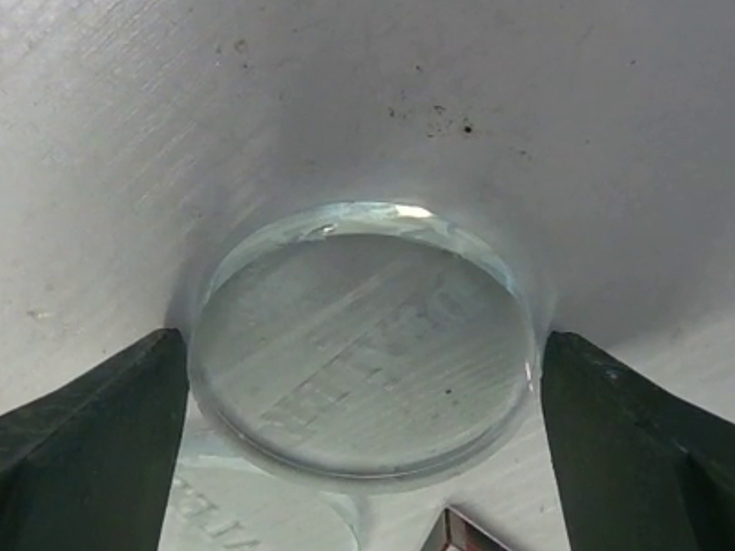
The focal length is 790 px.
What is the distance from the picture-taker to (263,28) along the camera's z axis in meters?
0.114

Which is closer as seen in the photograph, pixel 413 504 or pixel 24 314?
pixel 24 314

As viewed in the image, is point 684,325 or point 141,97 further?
point 684,325

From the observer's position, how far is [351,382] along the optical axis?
15.4 cm

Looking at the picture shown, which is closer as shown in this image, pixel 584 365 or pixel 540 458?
pixel 584 365

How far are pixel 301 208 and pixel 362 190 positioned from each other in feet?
0.035

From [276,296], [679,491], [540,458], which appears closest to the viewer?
[679,491]

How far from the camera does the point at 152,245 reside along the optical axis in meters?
0.137

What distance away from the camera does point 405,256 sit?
13.7cm

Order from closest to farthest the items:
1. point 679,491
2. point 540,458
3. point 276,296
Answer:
1. point 679,491
2. point 276,296
3. point 540,458

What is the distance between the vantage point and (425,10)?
0.112 meters

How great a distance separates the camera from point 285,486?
0.565 feet

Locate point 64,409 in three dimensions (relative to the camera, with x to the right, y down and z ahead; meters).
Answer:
(-0.039, 0.017, 0.102)

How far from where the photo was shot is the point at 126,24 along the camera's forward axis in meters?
0.114

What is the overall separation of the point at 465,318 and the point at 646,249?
34mm

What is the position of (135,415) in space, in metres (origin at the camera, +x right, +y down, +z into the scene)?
(-0.034, 0.020, 0.116)

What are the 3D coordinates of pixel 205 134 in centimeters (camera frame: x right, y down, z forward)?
(-2.5, -2.2, 12.4)

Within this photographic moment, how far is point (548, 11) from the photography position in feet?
0.367

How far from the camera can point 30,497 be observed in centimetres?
8.1

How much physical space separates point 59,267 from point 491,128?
7.9 cm

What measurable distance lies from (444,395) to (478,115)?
0.193 feet

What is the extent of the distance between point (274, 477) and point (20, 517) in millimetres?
94
